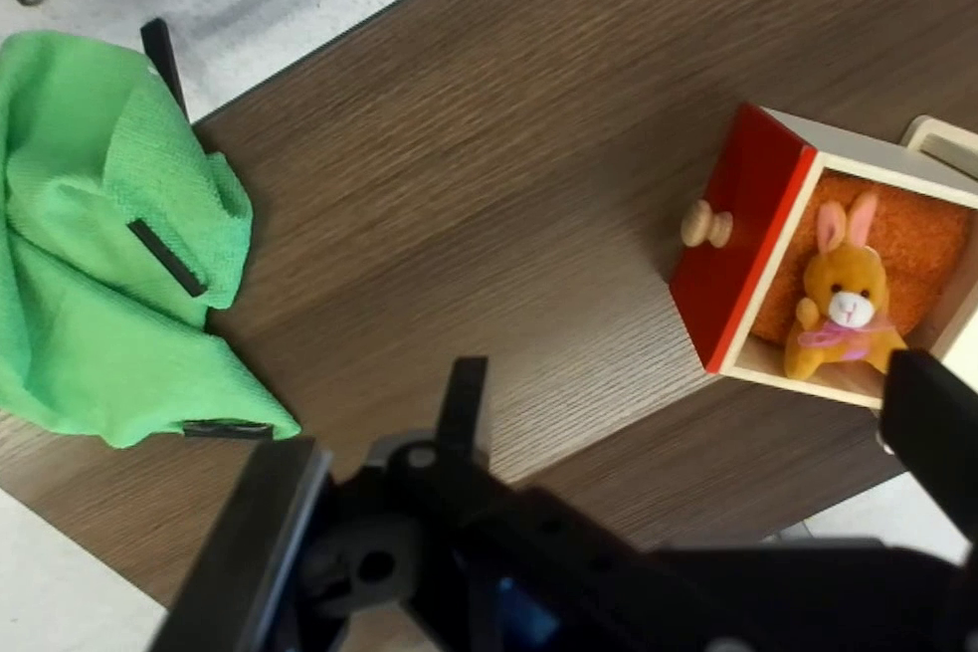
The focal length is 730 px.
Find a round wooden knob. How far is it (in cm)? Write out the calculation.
Position in the image: (706, 227)
Opposite edges: (683, 222), (732, 224)
Apparent size = √((732 − 683)² + (224 − 222)²) = 49 px
True size ≈ 2.5 cm
Distance = focal length × true size ÷ apparent size = 730 × 2.5 ÷ 49 = 37.2 cm
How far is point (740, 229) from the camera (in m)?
0.361
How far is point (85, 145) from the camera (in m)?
0.354
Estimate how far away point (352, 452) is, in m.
0.476
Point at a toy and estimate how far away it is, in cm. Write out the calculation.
Position in the image: (843, 329)
Opposite edges: (831, 202), (845, 360)
Apparent size = √((845 − 831)² + (360 − 202)²) = 159 px
True size ≈ 8.1 cm
Distance = focal length × true size ÷ apparent size = 730 × 8.1 ÷ 159 = 37.2 cm
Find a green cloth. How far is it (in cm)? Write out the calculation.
Position in the image: (104, 364)
Opposite edges: (45, 31), (135, 442)
Apparent size = √((135 − 45)² + (442 − 31)²) = 421 px
True size ≈ 21.7 cm
Distance = focal length × true size ÷ apparent size = 730 × 21.7 ÷ 421 = 37.6 cm
